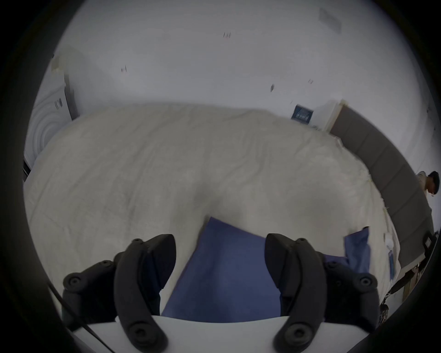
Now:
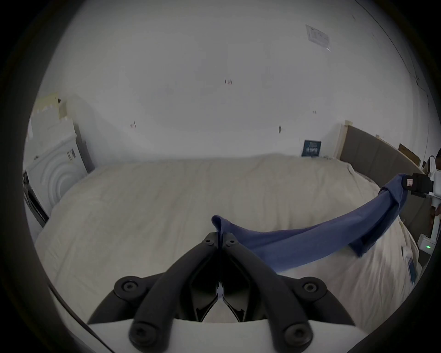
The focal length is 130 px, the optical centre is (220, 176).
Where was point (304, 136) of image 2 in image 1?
[296, 101]
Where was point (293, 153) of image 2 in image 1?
[283, 114]
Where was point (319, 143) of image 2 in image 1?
[311, 112]
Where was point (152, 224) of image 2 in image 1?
[125, 149]
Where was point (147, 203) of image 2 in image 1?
[124, 134]
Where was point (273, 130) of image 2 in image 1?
[265, 88]
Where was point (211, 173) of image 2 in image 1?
[195, 113]
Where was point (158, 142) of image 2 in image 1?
[146, 86]
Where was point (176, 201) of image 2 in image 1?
[154, 131]
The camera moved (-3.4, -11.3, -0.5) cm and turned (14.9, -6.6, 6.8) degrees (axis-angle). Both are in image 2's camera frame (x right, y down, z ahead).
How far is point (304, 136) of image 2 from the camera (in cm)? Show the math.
Match in image 1: (296, 101)
Lens distortion: too large to triangulate
Depth by eye ~ 78.9 cm
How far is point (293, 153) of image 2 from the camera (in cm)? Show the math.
Match in image 1: (283, 114)
Lens distortion: too large to triangulate
Depth by eye ~ 85.8 cm
